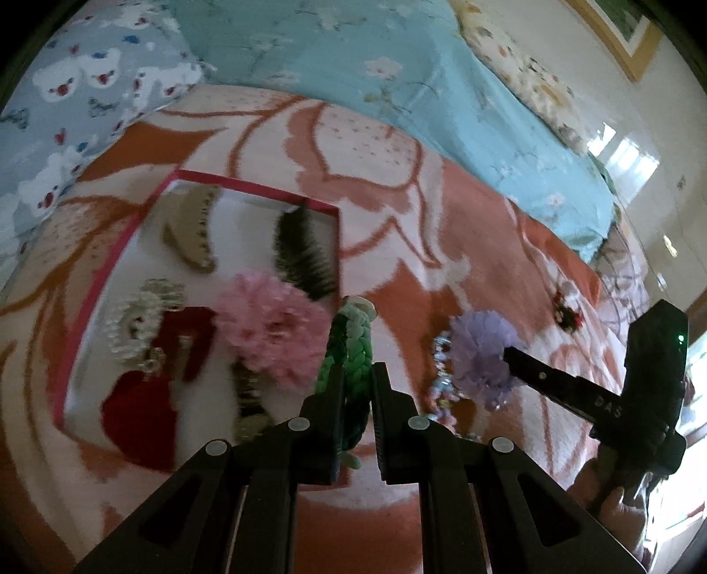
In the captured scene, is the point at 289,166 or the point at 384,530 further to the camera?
the point at 289,166

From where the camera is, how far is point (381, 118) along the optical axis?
1.631ft

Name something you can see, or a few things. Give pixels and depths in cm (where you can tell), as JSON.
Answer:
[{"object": "red-rimmed shallow box", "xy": [248, 188], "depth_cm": 31.0}, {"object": "black comb clip", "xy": [305, 252]}, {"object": "fluffy pink scrunchie", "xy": [274, 327]}, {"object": "green braided hair tie", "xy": [351, 353]}, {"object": "orange-and-white patterned blanket", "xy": [398, 199]}]

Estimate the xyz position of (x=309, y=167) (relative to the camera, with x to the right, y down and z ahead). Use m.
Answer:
(-0.074, -0.206, 0.391)

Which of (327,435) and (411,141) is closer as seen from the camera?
(327,435)

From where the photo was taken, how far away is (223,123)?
1.177 ft

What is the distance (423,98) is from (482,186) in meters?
0.257

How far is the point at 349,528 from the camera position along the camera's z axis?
0.168 meters

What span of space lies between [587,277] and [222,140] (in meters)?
0.998

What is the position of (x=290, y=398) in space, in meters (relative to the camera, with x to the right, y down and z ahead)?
(-0.052, 0.077, 0.202)

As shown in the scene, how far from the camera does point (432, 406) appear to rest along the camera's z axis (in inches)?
10.34

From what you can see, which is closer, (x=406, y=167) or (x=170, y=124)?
(x=170, y=124)

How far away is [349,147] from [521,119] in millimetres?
443

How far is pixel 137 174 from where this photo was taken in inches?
10.13

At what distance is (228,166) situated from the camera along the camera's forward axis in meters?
0.327

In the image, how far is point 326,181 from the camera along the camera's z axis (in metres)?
0.393

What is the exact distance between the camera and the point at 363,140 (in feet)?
1.532

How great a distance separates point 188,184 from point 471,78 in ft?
1.927
